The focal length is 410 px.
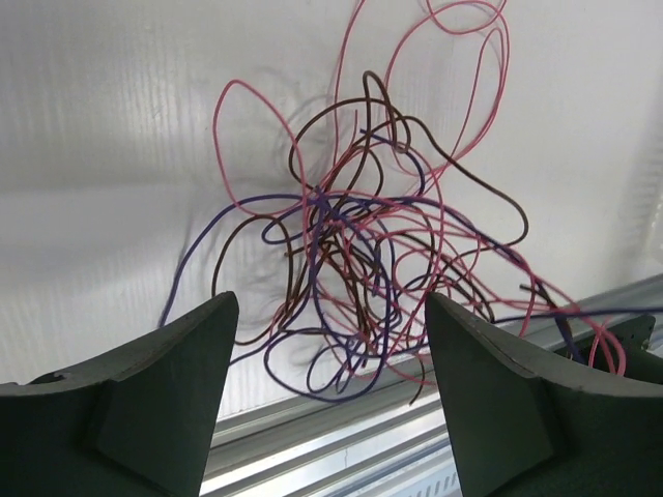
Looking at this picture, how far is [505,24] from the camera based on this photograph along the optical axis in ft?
0.756

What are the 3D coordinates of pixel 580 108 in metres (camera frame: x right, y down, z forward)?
(0.193, -0.109, 0.287)

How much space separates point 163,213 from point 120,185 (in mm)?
20

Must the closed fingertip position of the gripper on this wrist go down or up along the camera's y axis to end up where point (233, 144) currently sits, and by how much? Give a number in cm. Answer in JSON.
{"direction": "up", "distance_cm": 6.8}

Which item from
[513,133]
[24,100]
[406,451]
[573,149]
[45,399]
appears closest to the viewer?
[45,399]

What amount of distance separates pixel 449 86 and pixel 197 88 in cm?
14.0

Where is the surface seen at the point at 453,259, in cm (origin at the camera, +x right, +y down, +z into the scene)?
(9.2, 0.2, 27.6)

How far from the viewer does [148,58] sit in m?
0.157

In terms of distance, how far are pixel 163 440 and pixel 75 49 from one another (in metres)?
0.140

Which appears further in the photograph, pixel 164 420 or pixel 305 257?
pixel 305 257

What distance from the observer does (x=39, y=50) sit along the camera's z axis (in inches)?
5.58

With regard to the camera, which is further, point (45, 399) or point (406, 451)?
point (406, 451)

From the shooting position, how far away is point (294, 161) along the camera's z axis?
19.8 cm

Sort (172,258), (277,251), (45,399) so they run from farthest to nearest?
1. (277,251)
2. (172,258)
3. (45,399)

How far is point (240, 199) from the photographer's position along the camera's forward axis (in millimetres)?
192

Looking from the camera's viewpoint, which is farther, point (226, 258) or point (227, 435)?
point (227, 435)

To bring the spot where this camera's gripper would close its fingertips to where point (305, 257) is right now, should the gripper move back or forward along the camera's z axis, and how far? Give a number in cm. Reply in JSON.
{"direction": "forward", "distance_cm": 6.9}

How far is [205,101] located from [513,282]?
0.269 metres

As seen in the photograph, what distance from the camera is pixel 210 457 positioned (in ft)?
0.782

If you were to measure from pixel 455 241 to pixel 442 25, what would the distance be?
0.430 feet

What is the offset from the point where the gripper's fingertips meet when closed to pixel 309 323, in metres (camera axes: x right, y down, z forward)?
(-0.004, 0.022, 0.086)

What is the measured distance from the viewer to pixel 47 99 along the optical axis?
14.7 cm

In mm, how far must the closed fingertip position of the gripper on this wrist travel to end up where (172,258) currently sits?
77

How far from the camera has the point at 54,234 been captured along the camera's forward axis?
0.529 feet

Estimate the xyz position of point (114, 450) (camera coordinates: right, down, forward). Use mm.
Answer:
(-35, 33, 69)

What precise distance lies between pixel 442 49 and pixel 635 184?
274 mm

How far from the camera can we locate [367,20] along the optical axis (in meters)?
0.192
